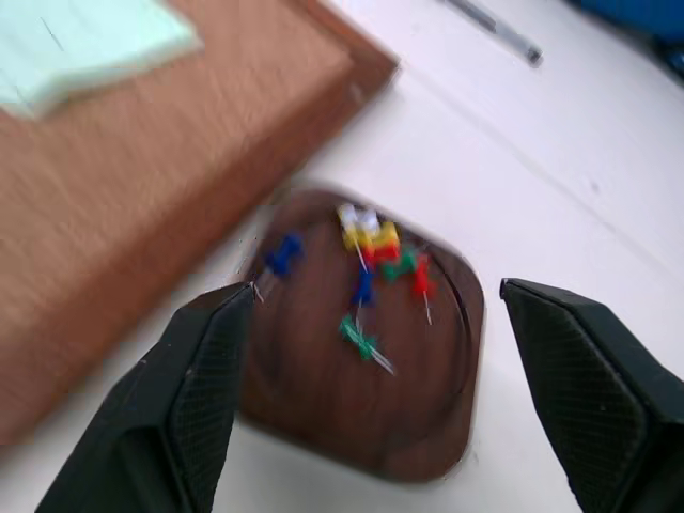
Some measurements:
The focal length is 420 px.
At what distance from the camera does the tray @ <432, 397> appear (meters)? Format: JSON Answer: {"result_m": 0.15}
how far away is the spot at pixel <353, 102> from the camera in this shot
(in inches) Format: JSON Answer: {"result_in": 8}
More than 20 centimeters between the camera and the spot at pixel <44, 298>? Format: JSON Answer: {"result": false}
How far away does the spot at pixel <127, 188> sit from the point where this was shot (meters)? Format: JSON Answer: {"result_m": 0.14}
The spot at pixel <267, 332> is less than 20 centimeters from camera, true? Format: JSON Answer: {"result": true}
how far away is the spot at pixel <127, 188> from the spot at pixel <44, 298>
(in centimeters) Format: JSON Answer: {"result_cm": 4}
